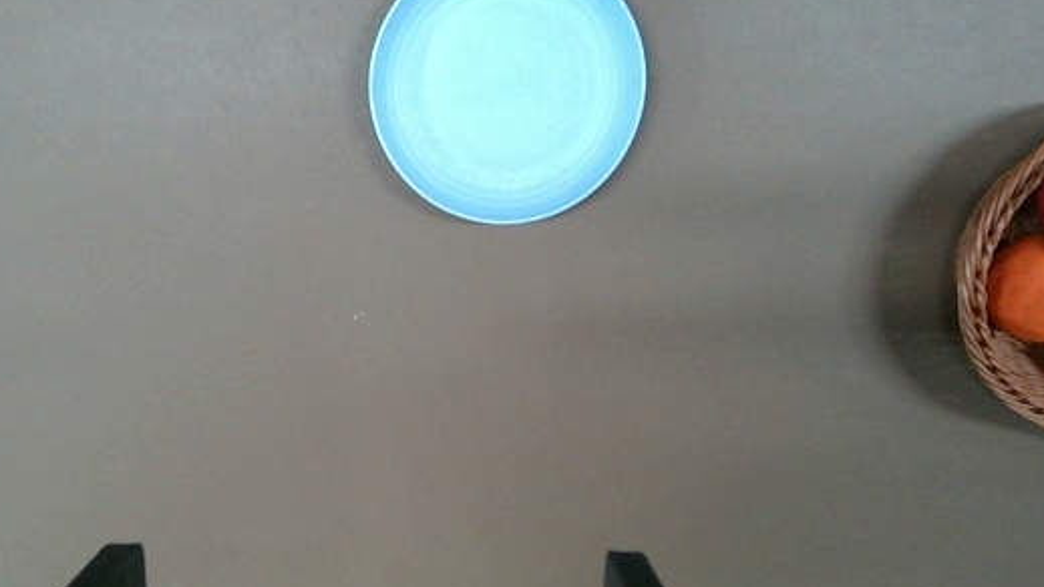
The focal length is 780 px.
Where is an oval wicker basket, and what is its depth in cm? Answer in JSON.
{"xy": [1014, 368], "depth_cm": 56.4}
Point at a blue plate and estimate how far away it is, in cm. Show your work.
Pixel: (509, 61)
Edge pixels: (371, 82), (644, 82)
Size in pixels = 644 − 371 = 273 px
True size ≈ 19.7 cm
Depth = focal length × true size / size in pixels = 780 × 19.7 / 273 = 56.3 cm
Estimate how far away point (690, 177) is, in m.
0.592
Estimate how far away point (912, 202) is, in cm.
58.6
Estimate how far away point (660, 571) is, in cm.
67.3
